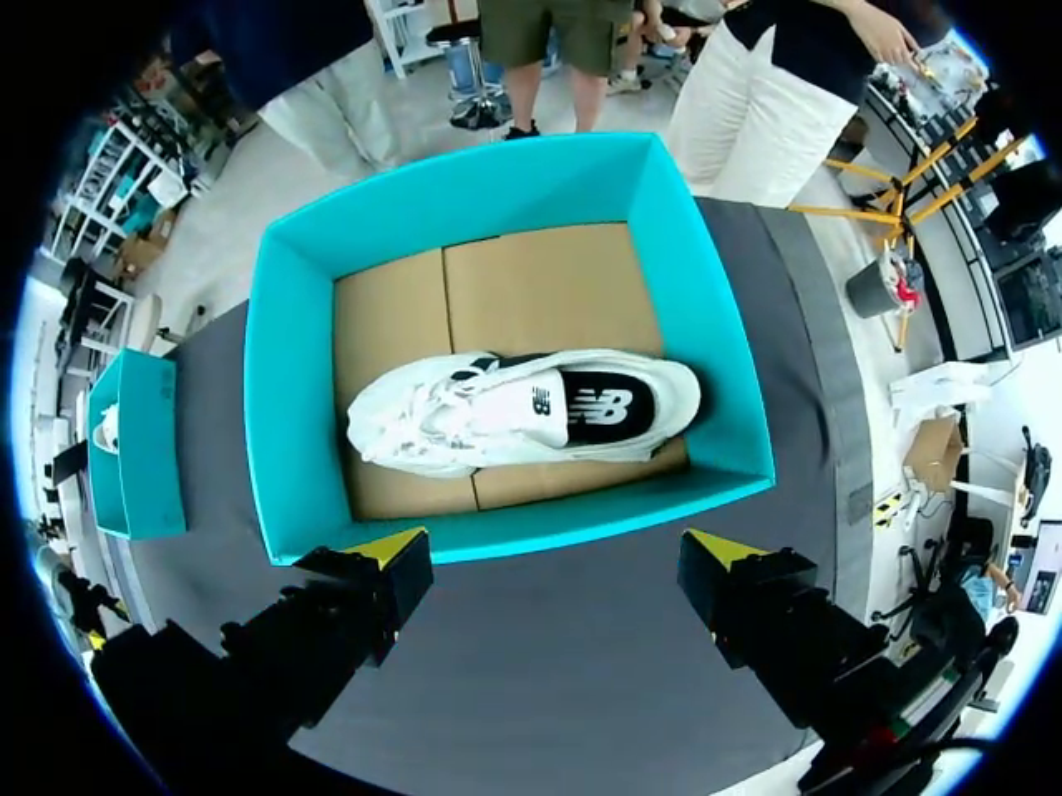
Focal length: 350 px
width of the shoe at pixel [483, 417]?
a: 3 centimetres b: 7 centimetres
b
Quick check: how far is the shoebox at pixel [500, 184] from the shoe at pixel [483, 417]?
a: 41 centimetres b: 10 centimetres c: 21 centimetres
c
